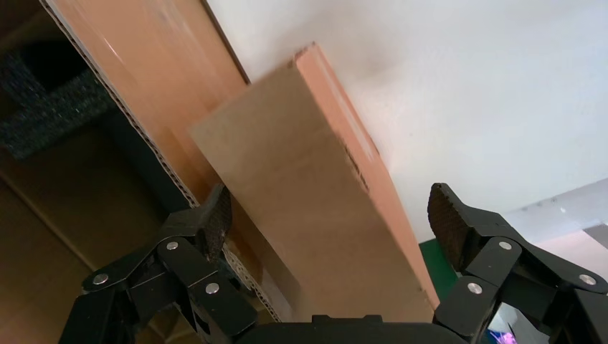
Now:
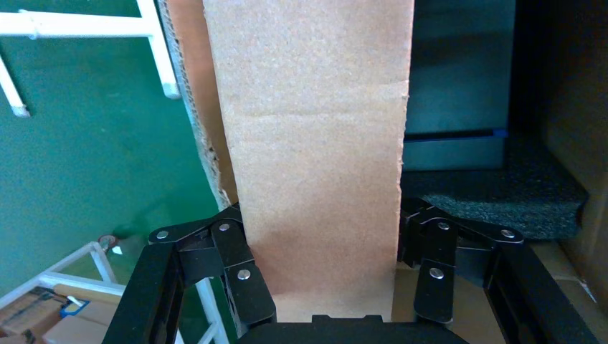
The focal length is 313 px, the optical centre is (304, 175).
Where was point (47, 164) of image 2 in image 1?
out of view
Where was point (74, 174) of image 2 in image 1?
out of view
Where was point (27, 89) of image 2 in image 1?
out of view
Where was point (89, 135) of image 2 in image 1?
out of view
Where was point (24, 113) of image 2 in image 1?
out of view
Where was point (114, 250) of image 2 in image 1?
out of view
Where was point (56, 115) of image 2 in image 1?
out of view
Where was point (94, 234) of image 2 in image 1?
out of view
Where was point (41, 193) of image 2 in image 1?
out of view
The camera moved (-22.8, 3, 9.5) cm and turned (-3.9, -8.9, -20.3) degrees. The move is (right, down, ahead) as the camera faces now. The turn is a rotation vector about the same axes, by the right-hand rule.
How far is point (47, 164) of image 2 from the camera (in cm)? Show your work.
Match in image 1: out of view, so can't triangulate
Depth by eye ≈ 179.9 cm
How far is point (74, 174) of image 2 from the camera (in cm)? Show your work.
Match in image 1: out of view, so can't triangulate
Depth by eye ≈ 176.2 cm
